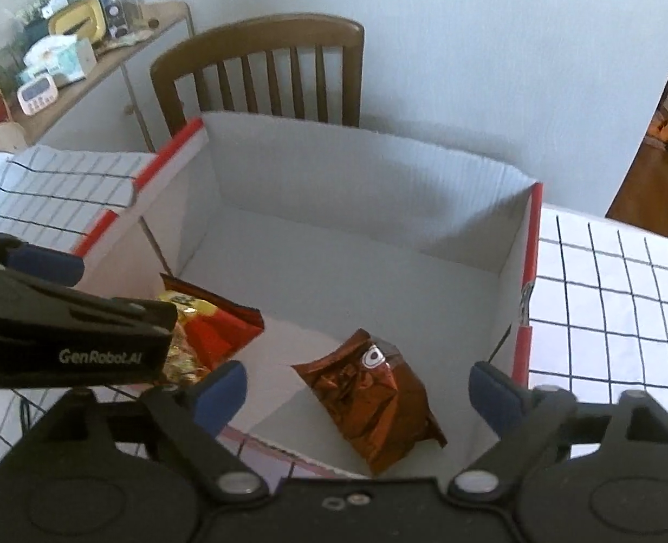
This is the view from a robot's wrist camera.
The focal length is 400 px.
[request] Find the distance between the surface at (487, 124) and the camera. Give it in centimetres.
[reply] 98.3 centimetres.
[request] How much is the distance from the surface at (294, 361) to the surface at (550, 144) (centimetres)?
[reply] 102.1 centimetres.
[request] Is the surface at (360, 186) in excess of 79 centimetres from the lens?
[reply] Nope.
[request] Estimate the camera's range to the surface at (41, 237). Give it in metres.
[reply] 0.394 metres.
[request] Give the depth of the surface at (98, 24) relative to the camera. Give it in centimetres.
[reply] 72.5 centimetres.
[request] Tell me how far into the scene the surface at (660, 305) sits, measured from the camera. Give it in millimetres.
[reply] 296 millimetres.
